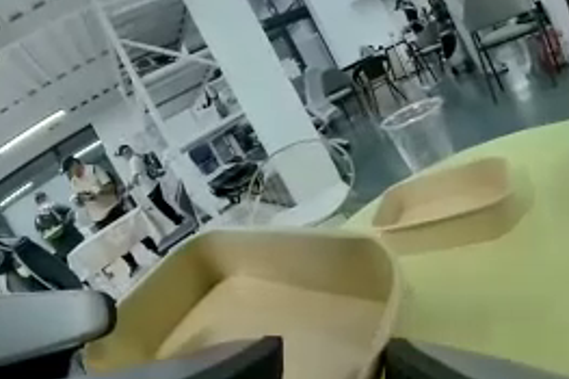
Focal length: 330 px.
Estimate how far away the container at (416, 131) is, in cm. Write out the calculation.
Actual span ≈ 7.6 cm
Edge pixels: (396, 148), (444, 123)
Span in the image = √((444 - 396)² + (148 - 123)²) = 54 px
Distance from the camera = focal length × actual span / span in the image = 330 × 7.6 / 54 = 46.4 cm
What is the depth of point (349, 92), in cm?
394.4
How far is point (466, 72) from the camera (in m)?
3.73
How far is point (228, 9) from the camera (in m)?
1.60
